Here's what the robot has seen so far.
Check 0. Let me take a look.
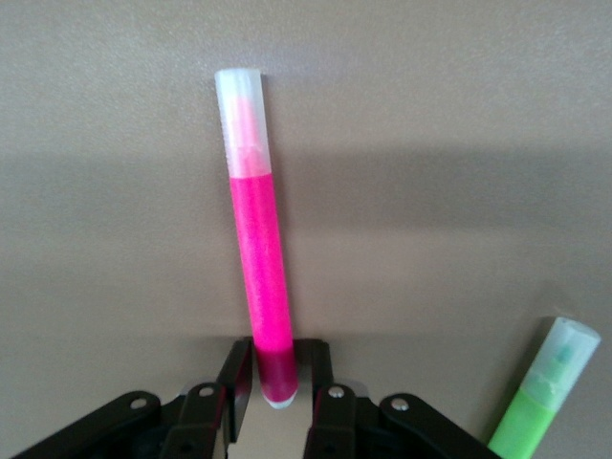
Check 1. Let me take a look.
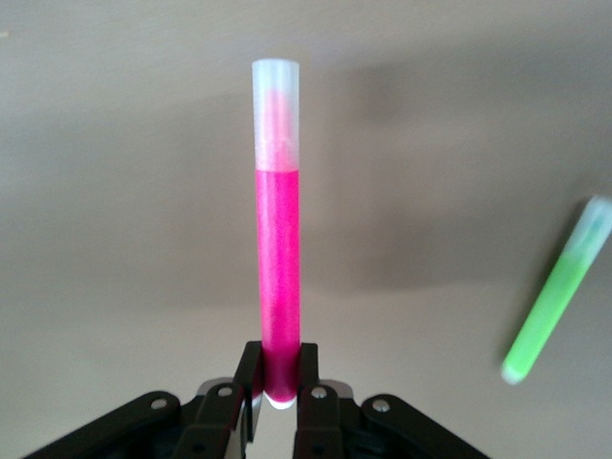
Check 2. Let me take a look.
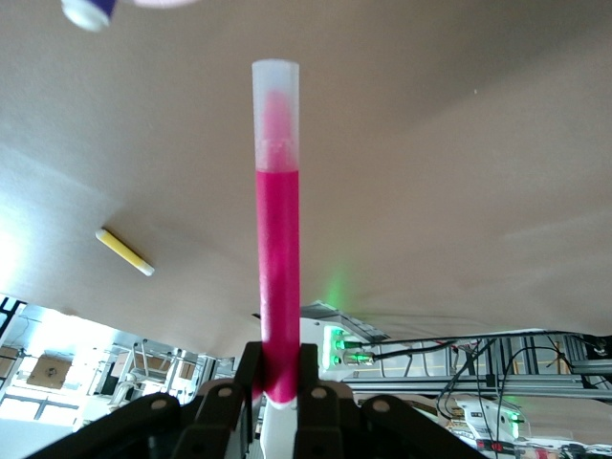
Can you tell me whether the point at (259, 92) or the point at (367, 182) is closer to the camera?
the point at (259, 92)

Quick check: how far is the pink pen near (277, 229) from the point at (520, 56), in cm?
roughly 21.0 cm

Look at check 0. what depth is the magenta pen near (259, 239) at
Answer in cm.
roughly 13.4 cm

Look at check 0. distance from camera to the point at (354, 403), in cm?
roughly 11.3 cm

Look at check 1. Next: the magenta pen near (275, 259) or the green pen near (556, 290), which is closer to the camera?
the magenta pen

